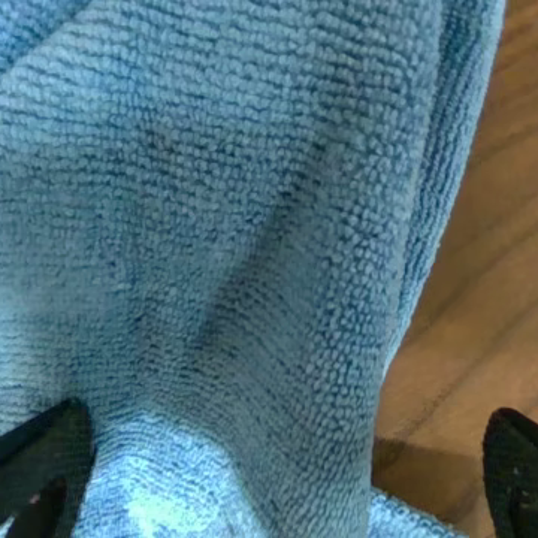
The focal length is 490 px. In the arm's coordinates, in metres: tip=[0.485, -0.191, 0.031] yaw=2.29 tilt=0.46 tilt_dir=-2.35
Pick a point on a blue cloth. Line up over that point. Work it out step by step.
Blue cloth: at (132, 203)
Where the gripper would land: (284, 444)
Offset right in the image ≈ -0.027 m
Offset up in the image ≈ 0.045 m
Image right, in the arm's axes = (cos(yaw), sin(yaw)) = (cos(2.29), sin(2.29)) = (-0.659, 0.752)
Image up, in the arm's axes = (-sin(yaw), cos(yaw)) = (-0.752, -0.659)
Move = offset right · image right + offset up · image up = -0.027 · (-0.659, 0.752) + 0.045 · (-0.752, -0.659) = (-0.016, -0.050) m
Goal = tip + move = (0.485, -0.191) + (-0.016, -0.050) = (0.469, -0.241) m
Length of the move = √((-0.016)² + (-0.050)²) = 0.052 m
Lined up before the move (within 0.02 m)? 0.052 ≥ 0.02, so no
